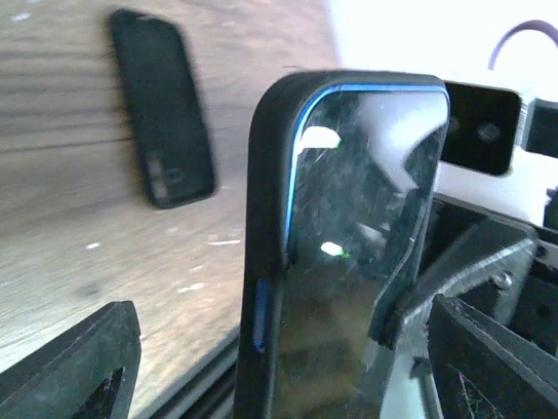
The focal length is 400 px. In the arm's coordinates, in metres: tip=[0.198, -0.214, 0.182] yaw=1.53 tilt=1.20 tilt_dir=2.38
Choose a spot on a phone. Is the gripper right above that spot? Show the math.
Phone: pixel (359, 235)
Where the gripper would land: (278, 322)
Offset right in the image ≈ 0.016 m
Offset up in the image ≈ 0.022 m
Image right, in the arm's axes = (cos(yaw), sin(yaw)) = (cos(1.53), sin(1.53)) = (0.041, 0.999)
Image up, in the arm's axes = (-sin(yaw), cos(yaw)) = (-0.999, 0.041)
Move = offset right × image right + offset up × image up = 0.016 × (0.041, 0.999) + 0.022 × (-0.999, 0.041) = (-0.021, 0.017) m
Target = tip + move = (0.198, -0.214) + (-0.021, 0.017) = (0.177, -0.197) m
Length of the move = √((-0.021)² + 0.017²) = 0.027 m
Lined up (within 0.02 m)? 0.027 ≥ 0.02, so no
